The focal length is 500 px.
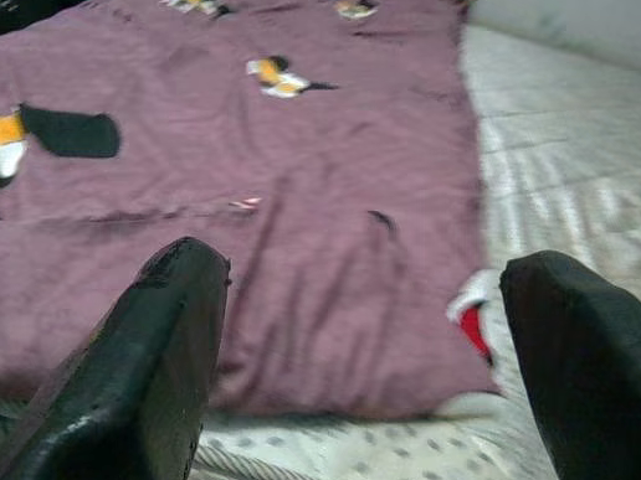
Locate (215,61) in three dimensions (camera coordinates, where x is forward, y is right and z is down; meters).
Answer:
(0.694, -0.143, -0.243)

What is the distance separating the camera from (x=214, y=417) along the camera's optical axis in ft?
0.97

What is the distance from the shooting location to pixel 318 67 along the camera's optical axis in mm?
768

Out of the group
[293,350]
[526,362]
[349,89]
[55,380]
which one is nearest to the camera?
[55,380]

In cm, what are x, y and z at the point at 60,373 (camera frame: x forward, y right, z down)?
(6.1, -3.1, 1.6)

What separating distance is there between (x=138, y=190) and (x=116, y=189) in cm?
1.7

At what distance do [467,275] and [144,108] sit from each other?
1.236 feet

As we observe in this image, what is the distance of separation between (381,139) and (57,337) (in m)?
0.43

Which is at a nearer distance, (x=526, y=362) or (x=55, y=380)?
(x=55, y=380)

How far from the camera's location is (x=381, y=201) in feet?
1.58

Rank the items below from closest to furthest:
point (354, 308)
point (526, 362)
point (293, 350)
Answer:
point (526, 362), point (293, 350), point (354, 308)

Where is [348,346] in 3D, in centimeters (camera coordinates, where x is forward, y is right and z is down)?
(31.9, 1.7, 6.7)

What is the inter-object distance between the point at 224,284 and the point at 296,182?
12.12 inches

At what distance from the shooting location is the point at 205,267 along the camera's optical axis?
8.5 cm

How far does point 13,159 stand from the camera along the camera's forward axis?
425 millimetres

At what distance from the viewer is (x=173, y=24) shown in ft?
2.60

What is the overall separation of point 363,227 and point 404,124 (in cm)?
31.8

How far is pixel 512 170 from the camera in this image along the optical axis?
0.67m

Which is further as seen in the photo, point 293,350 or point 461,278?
point 461,278

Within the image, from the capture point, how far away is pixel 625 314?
6.9 centimetres

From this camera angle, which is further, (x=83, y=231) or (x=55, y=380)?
(x=83, y=231)

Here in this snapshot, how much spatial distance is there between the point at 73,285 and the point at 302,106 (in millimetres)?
426

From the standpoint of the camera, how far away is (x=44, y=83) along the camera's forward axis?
1.814 ft
